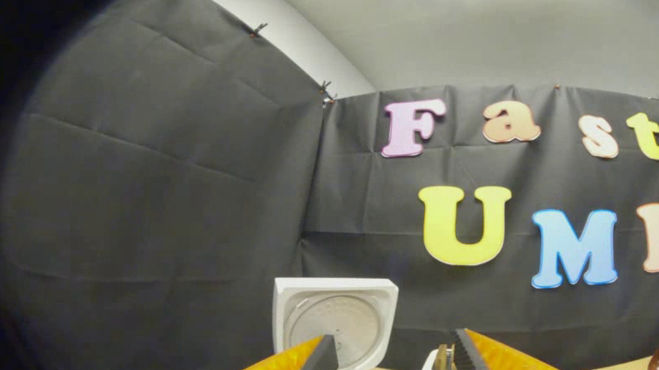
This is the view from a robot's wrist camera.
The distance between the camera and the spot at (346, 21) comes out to 2.307 m.
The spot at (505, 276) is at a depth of 0.695 m.
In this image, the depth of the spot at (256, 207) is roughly 1.040 m.
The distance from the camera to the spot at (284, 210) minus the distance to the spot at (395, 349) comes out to 0.393 m.
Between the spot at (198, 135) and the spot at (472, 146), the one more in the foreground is the spot at (198, 135).
